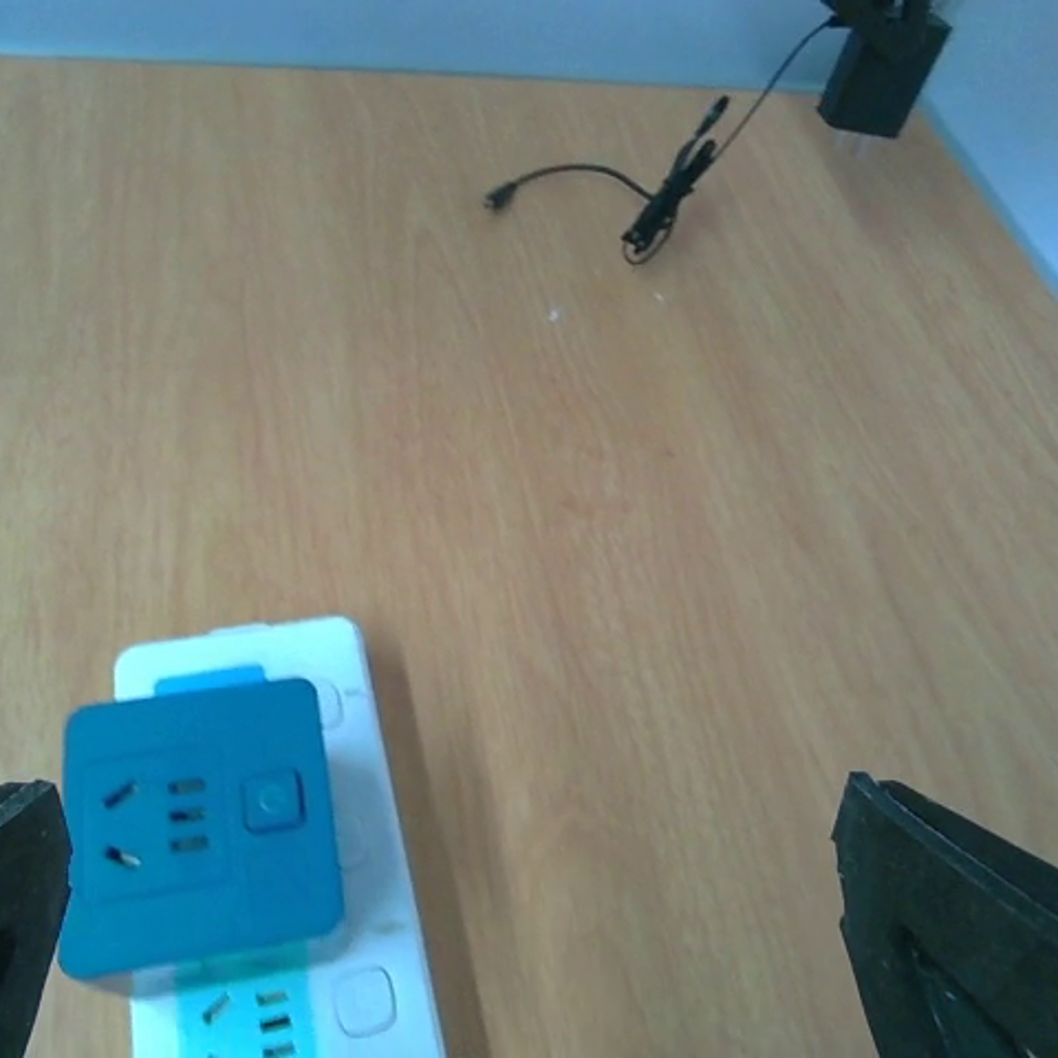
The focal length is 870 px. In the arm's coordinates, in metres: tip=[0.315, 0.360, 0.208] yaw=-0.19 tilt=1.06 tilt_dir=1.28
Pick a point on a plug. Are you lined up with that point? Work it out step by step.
Plug: at (197, 794)
Going straight down, the gripper lands at: (335, 990)
Offset right in the picture ≈ -0.039 m
Offset up in the picture ≈ 0.032 m
Picture right, in the arm's axes = (cos(yaw), sin(yaw)) = (cos(-0.19), sin(-0.19)) = (0.982, -0.189)
Picture up, in the arm's axes = (-sin(yaw), cos(yaw)) = (0.189, 0.982)
Move = offset right * picture right + offset up * picture up = -0.039 * (0.982, -0.189) + 0.032 * (0.189, 0.982) = (-0.032, 0.039) m
Goal = tip + move = (0.315, 0.360) + (-0.032, 0.039) = (0.283, 0.399) m
Distance to move = sqrt((-0.032)^2 + 0.039^2) = 0.050 m
Lined up (within 0.02 m)? 0.050 >= 0.02, so no
